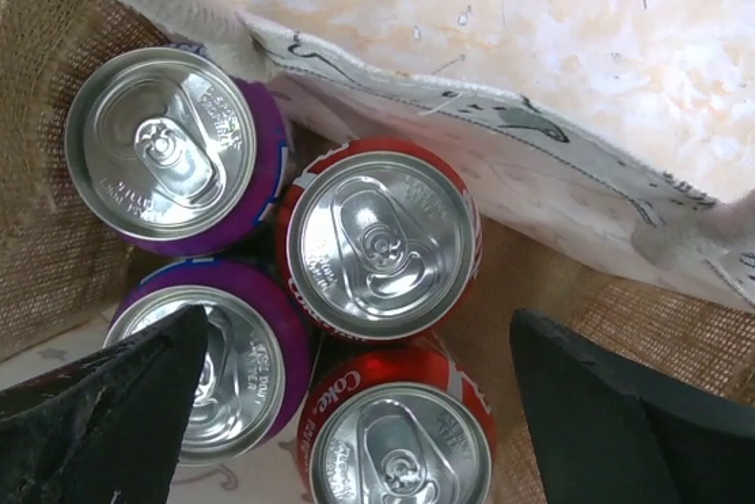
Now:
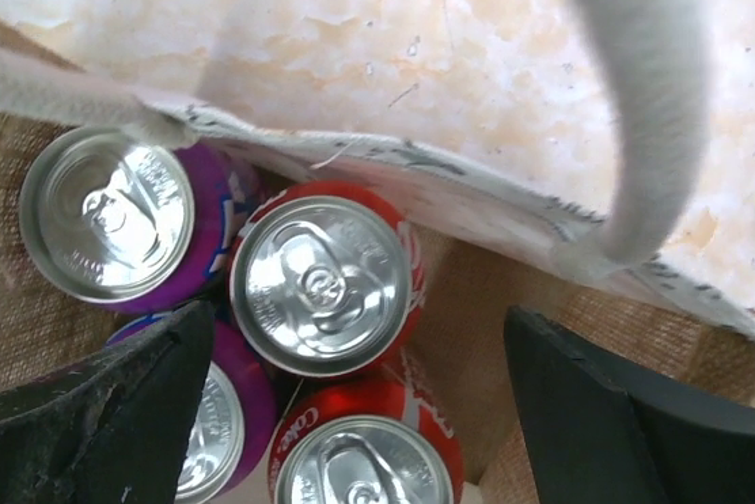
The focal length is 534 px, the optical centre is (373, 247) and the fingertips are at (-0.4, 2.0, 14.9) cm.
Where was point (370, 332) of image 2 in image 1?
[425, 298]
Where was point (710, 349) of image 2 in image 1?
out of view
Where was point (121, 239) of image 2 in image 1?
[173, 175]
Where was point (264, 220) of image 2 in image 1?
[328, 171]
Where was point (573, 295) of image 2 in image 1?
[604, 285]
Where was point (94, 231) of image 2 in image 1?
[145, 163]
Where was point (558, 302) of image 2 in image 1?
[585, 291]
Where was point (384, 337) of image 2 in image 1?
[440, 305]
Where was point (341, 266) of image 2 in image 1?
[403, 228]
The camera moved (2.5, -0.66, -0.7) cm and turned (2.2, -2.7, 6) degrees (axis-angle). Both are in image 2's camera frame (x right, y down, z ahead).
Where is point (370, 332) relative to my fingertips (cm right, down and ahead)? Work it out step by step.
In image 1: (425, 298)
Lens distortion: small
Corrected for the turn = (425, 298) rotated by (-2.2, 2.7, -6) degrees = (457, 312)
Shift in x = 457 − 370 = 87 px
Pixels from centre = 457 − 373 = 84 px
Depth = (focal length × move right − pixels from centre × move ahead) / shift = (534 × 2.5 − 84 × (-0.7)) / 87 = (1335 − (-58.8)) / 87 = 1393.8 / 87 = 16.0 cm
Right of the camera = (x − centre x) × depth / focal length = (370 − 373) × 16.0 / 534 = -0.1 cm
Down from the camera = (y − centre y) × depth / focal length = (332 − 247) × 16.0 / 534 = 2.5 cm
Offset = (right, down, depth) − fingertips = (-0.1, 2.5, 16.0) − (-0.4, 2.0, 14.9) = (0.3, 0.5, 1.1) cm
Between the fingers? maybe
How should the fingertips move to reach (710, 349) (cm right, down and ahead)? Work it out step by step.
In image 1: out of view, so can't triangulate
Depth by eye ≈ 13.5 cm
Right of the camera ≈ 8.7 cm
Down from the camera ≈ 2.6 cm
Offset = (right, down, depth) − fingertips = (8.7, 2.6, 13.5) − (-0.4, 2.0, 14.9) = (9.1, 0.6, -1.4) cm
Between the fingers? no
